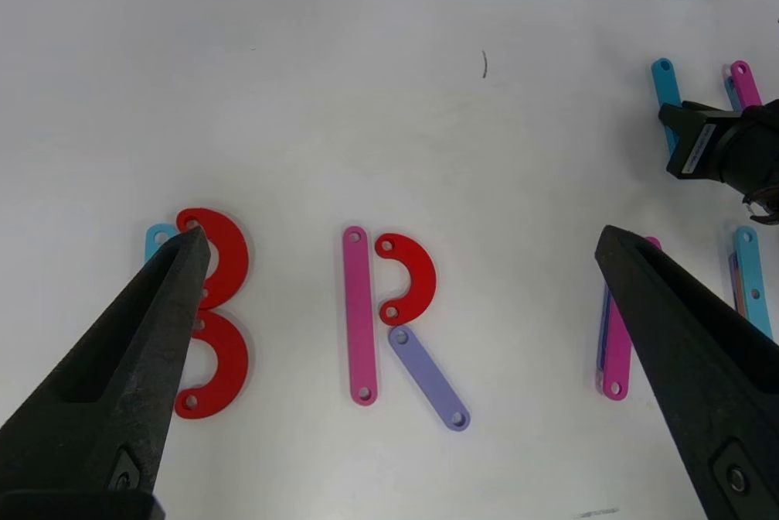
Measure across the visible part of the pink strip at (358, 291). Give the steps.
Physical size ≈ 13.0 cm
Edge pixels: (355, 226), (364, 405)
Size in the image = √((364 − 355)² + (405 − 226)²) = 179 px
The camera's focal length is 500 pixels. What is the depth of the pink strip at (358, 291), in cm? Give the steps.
Distance = focal length × physical size ÷ size in the image = 500 × 13.0 ÷ 179 = 36.3 cm
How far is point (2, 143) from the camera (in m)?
0.347
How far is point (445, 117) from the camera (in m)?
0.416
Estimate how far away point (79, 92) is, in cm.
36.5
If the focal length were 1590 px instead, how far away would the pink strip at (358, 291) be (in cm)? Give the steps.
Distance = focal length × physical size ÷ size in the image = 1590 × 13.0 ÷ 179 = 115.5 cm
